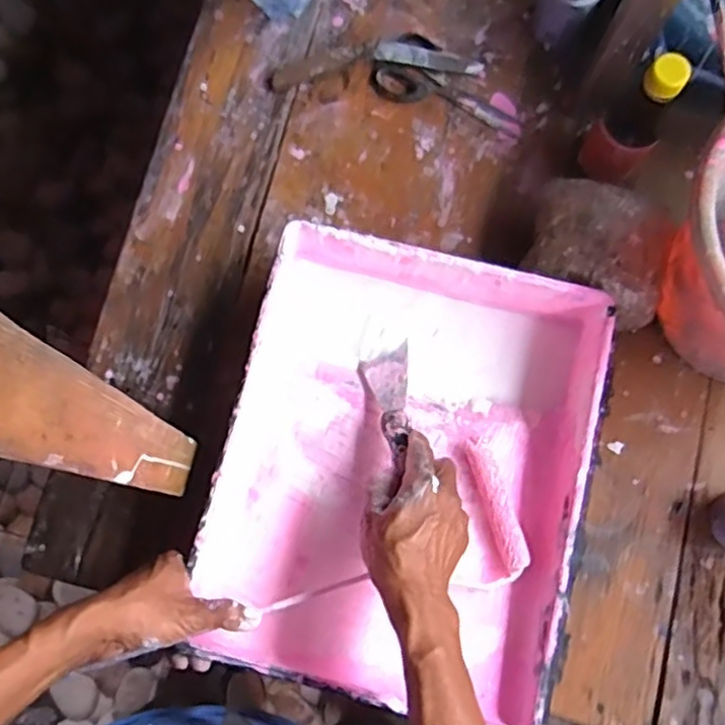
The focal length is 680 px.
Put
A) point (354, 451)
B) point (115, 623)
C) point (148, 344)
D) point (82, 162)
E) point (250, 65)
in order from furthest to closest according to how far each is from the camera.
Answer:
point (82, 162), point (250, 65), point (148, 344), point (354, 451), point (115, 623)

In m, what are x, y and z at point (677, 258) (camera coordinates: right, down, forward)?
(0.268, -0.087, 0.606)

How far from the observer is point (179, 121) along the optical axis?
68.2 cm

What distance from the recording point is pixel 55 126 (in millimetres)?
1495

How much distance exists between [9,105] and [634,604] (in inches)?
62.44

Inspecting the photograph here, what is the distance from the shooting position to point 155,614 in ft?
1.462

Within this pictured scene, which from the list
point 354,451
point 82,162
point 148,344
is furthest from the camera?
point 82,162

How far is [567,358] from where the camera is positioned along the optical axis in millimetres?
618

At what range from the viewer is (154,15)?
4.994 feet

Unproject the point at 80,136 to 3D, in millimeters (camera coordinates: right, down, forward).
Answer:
(-628, -498, 1503)

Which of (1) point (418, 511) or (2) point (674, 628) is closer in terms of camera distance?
(1) point (418, 511)

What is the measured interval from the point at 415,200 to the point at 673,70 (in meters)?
0.234

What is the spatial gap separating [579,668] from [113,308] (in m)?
0.528

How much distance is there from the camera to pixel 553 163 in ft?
2.248

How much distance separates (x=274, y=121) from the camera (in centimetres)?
69.2

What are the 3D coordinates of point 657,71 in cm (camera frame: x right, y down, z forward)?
(22.8, -22.5, 56.3)

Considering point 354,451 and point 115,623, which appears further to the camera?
point 354,451

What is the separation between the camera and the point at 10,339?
0.220 meters

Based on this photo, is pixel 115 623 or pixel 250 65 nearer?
pixel 115 623

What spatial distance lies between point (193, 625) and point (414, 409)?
250 mm

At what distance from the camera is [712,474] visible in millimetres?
622

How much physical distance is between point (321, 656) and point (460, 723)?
6.01 inches

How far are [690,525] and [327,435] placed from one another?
1.094 ft
